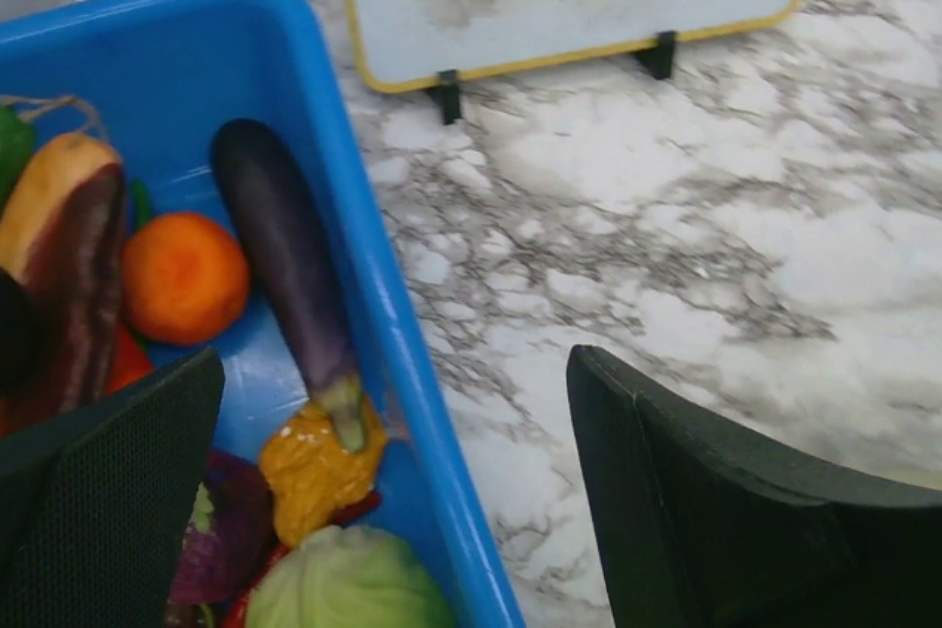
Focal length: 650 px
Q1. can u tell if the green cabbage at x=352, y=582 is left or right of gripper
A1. left

